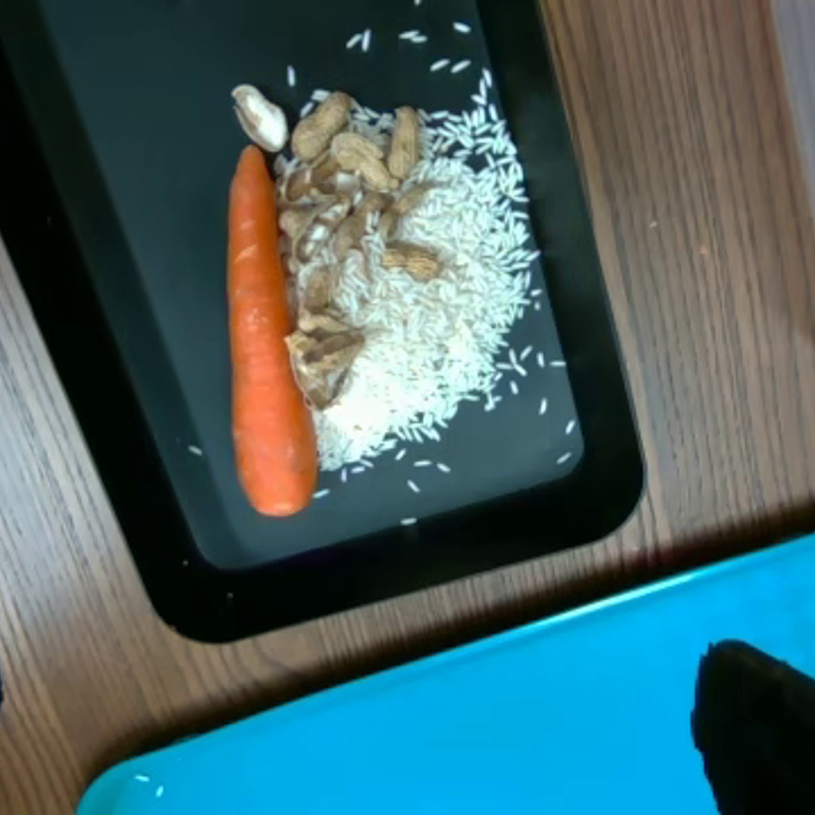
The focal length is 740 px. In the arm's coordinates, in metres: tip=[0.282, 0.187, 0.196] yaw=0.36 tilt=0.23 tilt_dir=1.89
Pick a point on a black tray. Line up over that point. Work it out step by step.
Black tray: at (87, 82)
Going straight down, the gripper lands at: (343, 393)
Offset right in the picture ≈ -0.095 m
Offset up in the picture ≈ 0.109 m
Picture right, in the arm's axes = (cos(yaw), sin(yaw)) = (cos(0.36), sin(0.36)) = (0.936, 0.352)
Picture up, in the arm's axes = (-sin(yaw), cos(yaw)) = (-0.352, 0.936)
Move = offset right * picture right + offset up * picture up = -0.095 * (0.936, 0.352) + 0.109 * (-0.352, 0.936) = (-0.127, 0.069) m
New position = tip + move = (0.282, 0.187) + (-0.127, 0.069) = (0.155, 0.256) m
Distance to move = sqrt((-0.127)^2 + 0.069^2) = 0.145 m
Lined up already (within 0.02 m)? 0.145 >= 0.02, so no
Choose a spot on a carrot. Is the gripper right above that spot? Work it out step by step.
Carrot: at (272, 429)
Going straight down, the gripper lands at: (343, 393)
Offset right in the picture ≈ -0.025 m
Offset up in the picture ≈ -0.013 m
Picture right, in the arm's axes = (cos(yaw), sin(yaw)) = (cos(0.36), sin(0.36)) = (0.936, 0.352)
Picture up, in the arm's axes = (-sin(yaw), cos(yaw)) = (-0.352, 0.936)
Move = offset right * picture right + offset up * picture up = -0.025 * (0.936, 0.352) + (-0.013) * (-0.352, 0.936) = (-0.019, -0.021) m
New position = tip + move = (0.282, 0.187) + (-0.019, -0.021) = (0.263, 0.166) m
Distance to move = sqrt((-0.019)^2 + (-0.021)^2) = 0.028 m
Lined up (within 0.02 m)? 0.028 >= 0.02, so no
